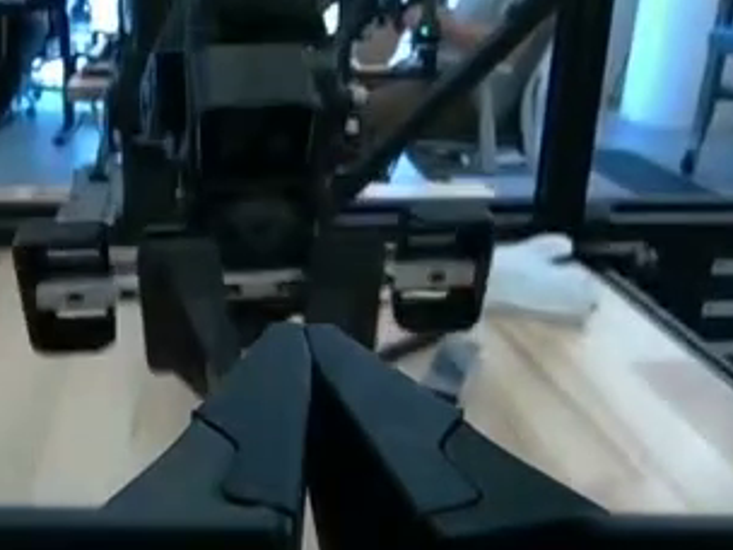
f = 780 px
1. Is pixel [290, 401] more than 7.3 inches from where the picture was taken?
No
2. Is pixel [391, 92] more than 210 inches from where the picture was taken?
No
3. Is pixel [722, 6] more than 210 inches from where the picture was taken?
No
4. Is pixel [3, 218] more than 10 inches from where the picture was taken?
Yes
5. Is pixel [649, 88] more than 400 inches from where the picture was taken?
No
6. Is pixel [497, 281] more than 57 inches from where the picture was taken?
No
